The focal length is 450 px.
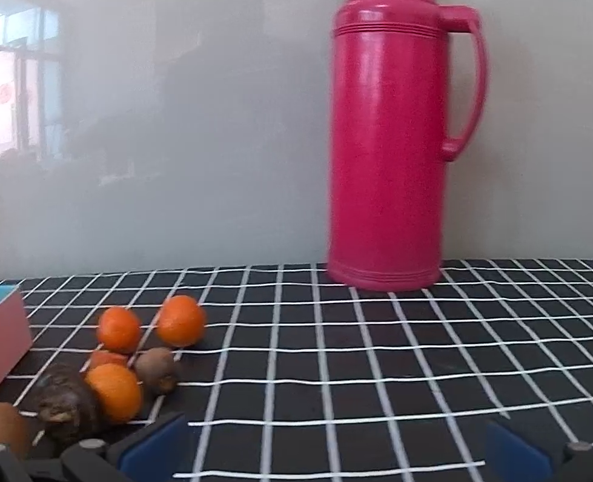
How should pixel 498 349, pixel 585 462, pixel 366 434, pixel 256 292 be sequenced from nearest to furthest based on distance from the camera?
pixel 585 462 < pixel 366 434 < pixel 498 349 < pixel 256 292

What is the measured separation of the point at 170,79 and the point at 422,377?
1.482 ft

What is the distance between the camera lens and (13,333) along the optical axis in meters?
0.333

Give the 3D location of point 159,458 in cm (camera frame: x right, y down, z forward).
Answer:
(-3.7, 5.5, 10.4)

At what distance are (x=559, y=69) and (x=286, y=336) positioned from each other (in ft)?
1.716

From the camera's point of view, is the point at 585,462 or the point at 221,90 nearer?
the point at 585,462

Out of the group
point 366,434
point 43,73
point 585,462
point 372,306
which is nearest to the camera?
point 585,462

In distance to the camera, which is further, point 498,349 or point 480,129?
point 480,129

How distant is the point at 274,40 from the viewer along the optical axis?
0.520 m

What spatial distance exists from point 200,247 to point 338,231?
0.192m

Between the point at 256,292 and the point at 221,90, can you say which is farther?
the point at 221,90

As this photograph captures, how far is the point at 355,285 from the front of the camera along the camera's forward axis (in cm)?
48.3

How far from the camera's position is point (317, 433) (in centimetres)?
25.7

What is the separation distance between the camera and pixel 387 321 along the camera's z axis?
0.405 meters

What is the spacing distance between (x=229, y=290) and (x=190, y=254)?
0.413ft

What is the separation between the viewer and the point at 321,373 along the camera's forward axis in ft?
1.056

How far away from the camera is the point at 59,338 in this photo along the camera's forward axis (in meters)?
0.379

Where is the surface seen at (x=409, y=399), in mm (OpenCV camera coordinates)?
(76, 107, 286)

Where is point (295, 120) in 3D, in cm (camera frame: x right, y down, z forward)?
(-0.3, -15.0, 54.7)

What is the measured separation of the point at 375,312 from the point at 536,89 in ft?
1.307

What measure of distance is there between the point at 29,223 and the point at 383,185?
48.1 cm

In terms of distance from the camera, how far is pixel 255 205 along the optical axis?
57.1 centimetres

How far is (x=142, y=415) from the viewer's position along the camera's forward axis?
0.273 metres
